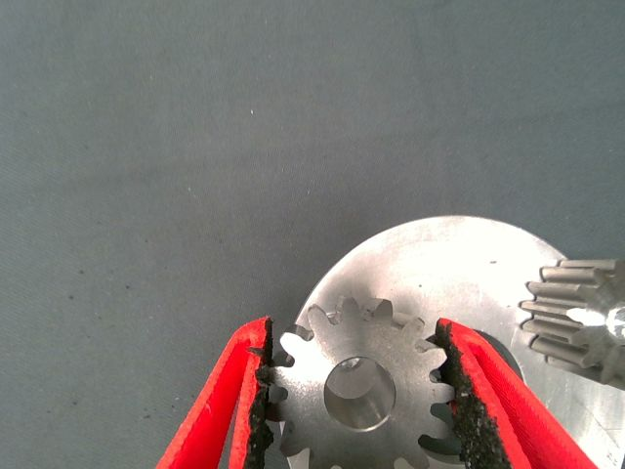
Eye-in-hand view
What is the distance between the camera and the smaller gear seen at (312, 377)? 0.080 meters
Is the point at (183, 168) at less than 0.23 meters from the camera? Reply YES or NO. YES
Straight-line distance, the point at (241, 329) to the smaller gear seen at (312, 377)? 0.019 meters
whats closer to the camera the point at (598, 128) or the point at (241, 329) the point at (241, 329)
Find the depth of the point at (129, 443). 0.143 meters
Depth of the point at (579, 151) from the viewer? 0.168 meters
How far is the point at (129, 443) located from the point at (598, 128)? 0.236 meters
